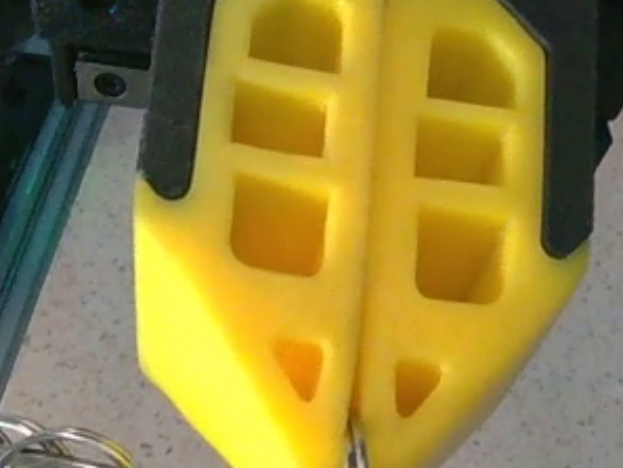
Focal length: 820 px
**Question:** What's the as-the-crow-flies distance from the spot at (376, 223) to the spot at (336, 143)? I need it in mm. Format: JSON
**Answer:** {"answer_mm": 10}

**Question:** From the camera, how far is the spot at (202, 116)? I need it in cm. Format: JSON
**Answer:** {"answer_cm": 9.1}

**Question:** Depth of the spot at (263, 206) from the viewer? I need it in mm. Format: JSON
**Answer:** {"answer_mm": 91}

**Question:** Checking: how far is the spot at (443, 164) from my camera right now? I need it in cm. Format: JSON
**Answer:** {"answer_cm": 9.8}

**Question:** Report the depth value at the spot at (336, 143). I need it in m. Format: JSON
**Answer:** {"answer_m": 0.091}

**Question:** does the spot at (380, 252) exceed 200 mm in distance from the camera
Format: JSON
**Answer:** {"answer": false}

